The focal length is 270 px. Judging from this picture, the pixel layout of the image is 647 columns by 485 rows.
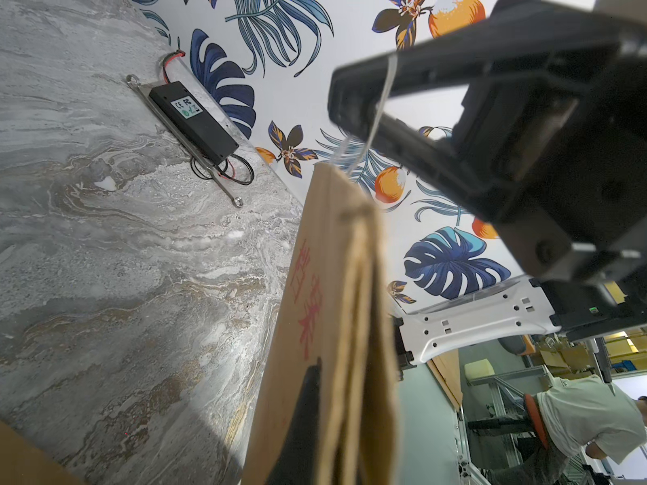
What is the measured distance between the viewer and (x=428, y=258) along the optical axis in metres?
0.70

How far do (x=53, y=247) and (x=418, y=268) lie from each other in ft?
2.28

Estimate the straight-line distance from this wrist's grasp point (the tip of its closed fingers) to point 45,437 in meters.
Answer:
0.28

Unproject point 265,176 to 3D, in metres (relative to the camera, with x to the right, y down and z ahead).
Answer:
(-0.124, -0.135, 0.577)

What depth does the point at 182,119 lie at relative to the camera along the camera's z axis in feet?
1.42

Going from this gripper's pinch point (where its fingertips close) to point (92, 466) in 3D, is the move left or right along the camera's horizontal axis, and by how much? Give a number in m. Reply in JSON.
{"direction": "left", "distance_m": 0.195}

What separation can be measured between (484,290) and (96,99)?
0.86 metres

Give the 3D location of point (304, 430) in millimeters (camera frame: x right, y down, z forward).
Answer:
(-5, 42, 68)

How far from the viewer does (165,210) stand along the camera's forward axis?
37.7 cm

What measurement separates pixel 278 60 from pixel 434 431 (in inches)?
34.48

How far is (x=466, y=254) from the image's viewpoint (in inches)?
26.22

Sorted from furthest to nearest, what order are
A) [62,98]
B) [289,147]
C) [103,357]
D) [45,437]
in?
[289,147] > [62,98] > [103,357] > [45,437]

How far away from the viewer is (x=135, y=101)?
16.10 inches

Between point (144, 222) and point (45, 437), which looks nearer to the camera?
point (45, 437)

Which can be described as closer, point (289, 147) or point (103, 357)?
point (103, 357)

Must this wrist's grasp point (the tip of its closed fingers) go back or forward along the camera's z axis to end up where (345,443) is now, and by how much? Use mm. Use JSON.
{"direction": "back", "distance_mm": 33}

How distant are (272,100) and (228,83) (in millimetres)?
108

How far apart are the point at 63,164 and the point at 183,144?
0.542ft

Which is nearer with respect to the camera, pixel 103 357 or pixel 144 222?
pixel 103 357

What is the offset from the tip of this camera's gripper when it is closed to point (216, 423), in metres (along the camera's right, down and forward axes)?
(-0.125, 0.148, 0.226)

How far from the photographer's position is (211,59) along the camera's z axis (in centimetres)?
58.1

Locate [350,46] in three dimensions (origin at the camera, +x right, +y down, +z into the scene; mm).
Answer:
(52, -348, 497)

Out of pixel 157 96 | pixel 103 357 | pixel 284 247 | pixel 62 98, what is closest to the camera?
pixel 103 357

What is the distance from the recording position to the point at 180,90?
45.4 centimetres

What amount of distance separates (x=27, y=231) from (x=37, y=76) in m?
0.19

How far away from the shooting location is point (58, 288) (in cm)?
26.4

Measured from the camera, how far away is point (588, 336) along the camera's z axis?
0.34 m
